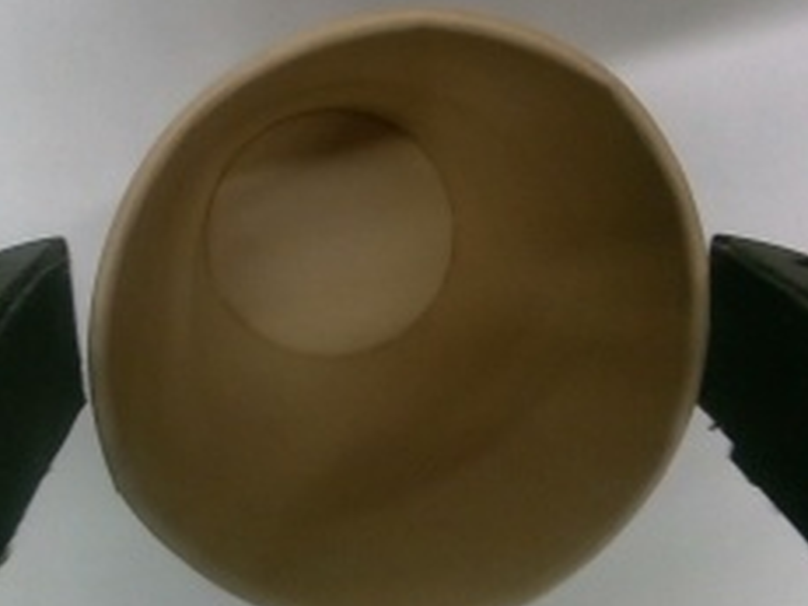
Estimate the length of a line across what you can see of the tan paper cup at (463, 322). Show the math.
True span ≈ 6.2 cm
Edges: (92, 322), (704, 322)
Apparent span = 704 - 92 = 612 px
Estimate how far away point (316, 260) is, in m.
0.16
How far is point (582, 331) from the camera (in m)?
0.10
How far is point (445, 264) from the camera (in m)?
0.16
